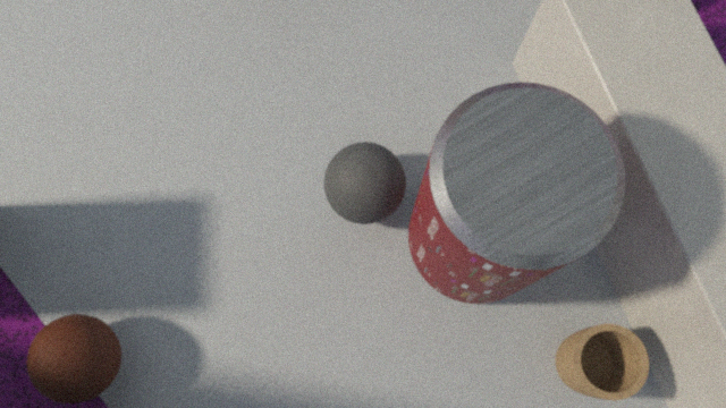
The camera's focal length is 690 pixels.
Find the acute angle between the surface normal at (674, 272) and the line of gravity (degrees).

90

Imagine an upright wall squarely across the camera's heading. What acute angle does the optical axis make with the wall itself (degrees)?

14

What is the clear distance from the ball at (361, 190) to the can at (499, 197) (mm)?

7

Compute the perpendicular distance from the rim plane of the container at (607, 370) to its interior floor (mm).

32

